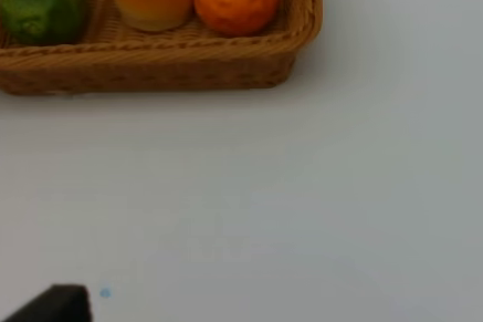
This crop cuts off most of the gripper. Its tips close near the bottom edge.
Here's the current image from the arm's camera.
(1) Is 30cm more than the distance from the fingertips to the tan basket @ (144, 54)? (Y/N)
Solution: N.
